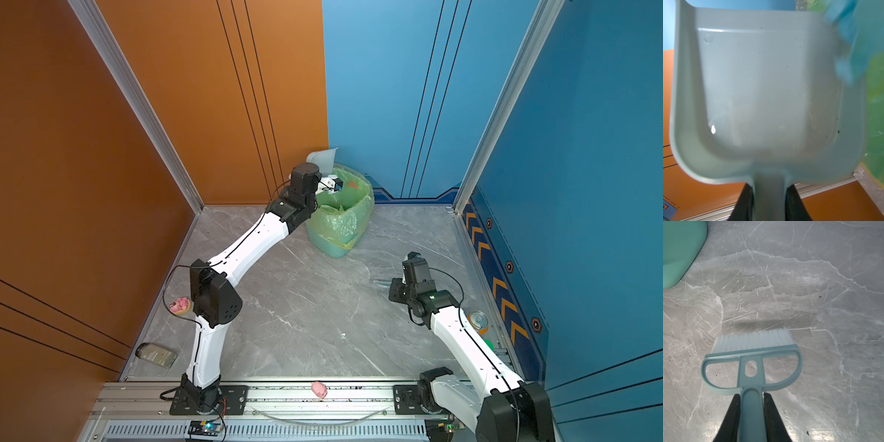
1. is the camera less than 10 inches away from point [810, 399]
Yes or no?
Yes
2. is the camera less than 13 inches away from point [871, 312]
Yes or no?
Yes
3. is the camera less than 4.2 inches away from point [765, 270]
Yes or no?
No
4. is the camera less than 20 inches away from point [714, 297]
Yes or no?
Yes
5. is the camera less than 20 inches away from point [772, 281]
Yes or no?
Yes
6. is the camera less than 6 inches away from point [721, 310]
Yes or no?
No
